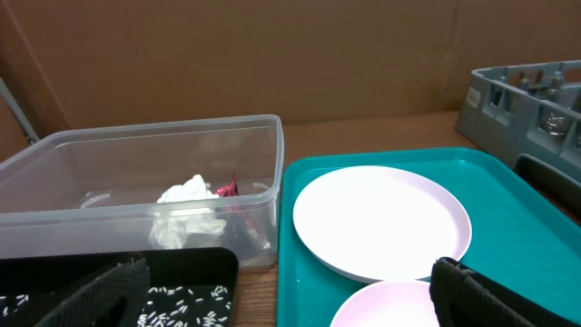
**Question:** Determine the left-right offset of the teal tray at (523, 253) from the fingertips. Answer in m.
**Answer:** Taken left-right from the claw, the teal tray at (523, 253) is located 0.230 m to the right.

**Question:** Determine the left-right offset of the white tissue at (178, 223) from the fingertips. Answer in m.
**Answer:** Taken left-right from the claw, the white tissue at (178, 223) is located 0.096 m to the left.

**Question:** Determine the left-right offset of the pinkish-white plate at (392, 303) from the fingertips. Answer in m.
**Answer:** Taken left-right from the claw, the pinkish-white plate at (392, 303) is located 0.076 m to the right.

**Question:** Estimate the vertical offset, in the gripper's own frame, from the end-effector axis to the pinkish-white plate at (392, 303). Answer in m.
**Answer:** In tool coordinates, the vertical delta from the gripper's pointing axis to the pinkish-white plate at (392, 303) is 0.117 m down.

**Question:** fingertips to the teal tray at (523, 253), forward component along the approach axis only? Answer in m.
**Answer:** To be level with the teal tray at (523, 253), the gripper must still advance 0.150 m.

**Question:** How far away does the white tissue at (178, 223) sit from the point where this was shot? Answer in m.
**Answer:** The white tissue at (178, 223) sits 0.253 m from the camera.

**Question:** How far does the camera sit from the pinkish-white plate at (392, 303)? Answer in m.
**Answer:** The camera sees the pinkish-white plate at (392, 303) at a depth of 0.218 m.

